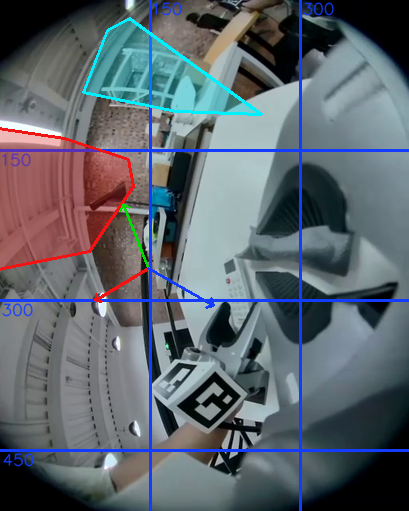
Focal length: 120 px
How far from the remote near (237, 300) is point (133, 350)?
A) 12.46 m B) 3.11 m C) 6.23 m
C) 6.23 m
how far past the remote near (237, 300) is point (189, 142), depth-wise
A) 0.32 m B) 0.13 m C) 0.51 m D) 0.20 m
A) 0.32 m
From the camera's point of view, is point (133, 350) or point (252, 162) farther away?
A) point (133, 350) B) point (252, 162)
A) point (133, 350)
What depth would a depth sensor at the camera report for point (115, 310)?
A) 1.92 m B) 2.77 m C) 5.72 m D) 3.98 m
D) 3.98 m
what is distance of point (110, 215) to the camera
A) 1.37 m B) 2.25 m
B) 2.25 m
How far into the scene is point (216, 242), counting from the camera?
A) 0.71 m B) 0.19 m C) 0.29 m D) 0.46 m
C) 0.29 m
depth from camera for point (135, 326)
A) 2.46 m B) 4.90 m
B) 4.90 m
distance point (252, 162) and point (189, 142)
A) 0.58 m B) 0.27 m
A) 0.58 m
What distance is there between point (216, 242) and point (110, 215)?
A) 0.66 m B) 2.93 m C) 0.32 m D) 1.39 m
B) 2.93 m
